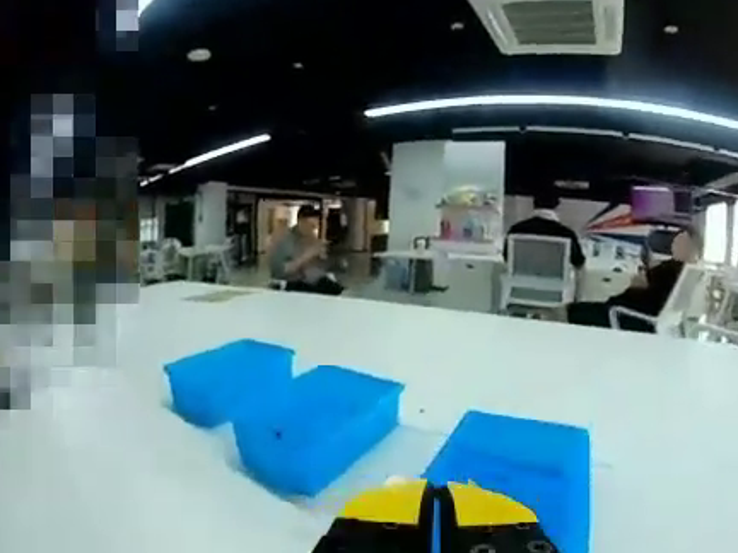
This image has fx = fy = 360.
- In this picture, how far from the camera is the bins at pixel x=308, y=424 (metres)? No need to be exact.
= 0.4
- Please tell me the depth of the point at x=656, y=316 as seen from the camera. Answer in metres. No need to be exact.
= 1.4
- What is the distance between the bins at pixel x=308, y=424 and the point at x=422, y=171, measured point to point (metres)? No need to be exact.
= 4.6
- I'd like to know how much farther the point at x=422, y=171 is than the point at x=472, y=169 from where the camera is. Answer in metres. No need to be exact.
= 0.8
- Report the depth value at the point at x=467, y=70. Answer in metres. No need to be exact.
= 2.8
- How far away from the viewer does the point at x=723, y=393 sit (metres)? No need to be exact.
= 0.4
